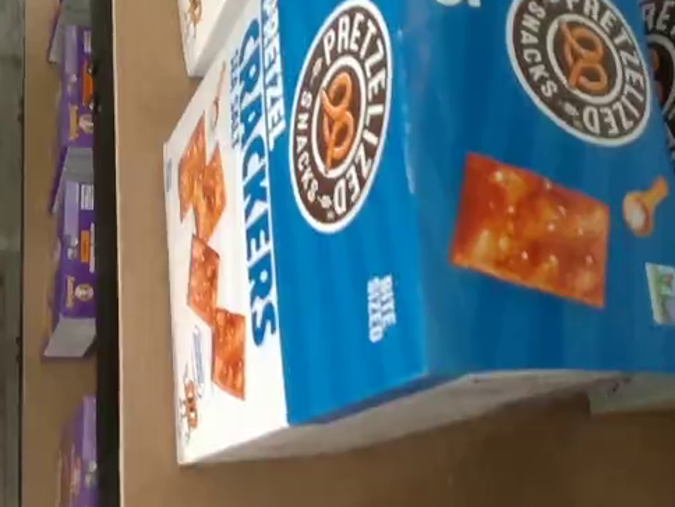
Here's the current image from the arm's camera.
Prompt: Is the surface at x=647, y=421 in excess of 70 cm from the lens? Reply YES or NO.
Response: NO

Prompt: Is the surface at x=511, y=133 in excess of 10 cm from the lens? Reply YES or NO.
Response: YES

Prompt: Is the surface at x=617, y=254 in excess of 25 cm from the lens? Reply YES or NO.
Response: NO

Prompt: Is the surface at x=211, y=183 in excess of 20 cm from the lens? Reply YES or NO.
Response: YES

Prompt: Is the surface at x=540, y=426 in excess of 91 cm from the lens? Reply YES or NO.
Response: NO

Prompt: Is the surface at x=610, y=369 in excess of 40 cm from the lens? Reply YES or NO.
Response: NO

Prompt: In this picture, how far from the camera is the surface at x=180, y=162? Round it. Reply in plain English.
Response: Seen from the camera, the surface at x=180, y=162 lies at a depth of 34 cm.

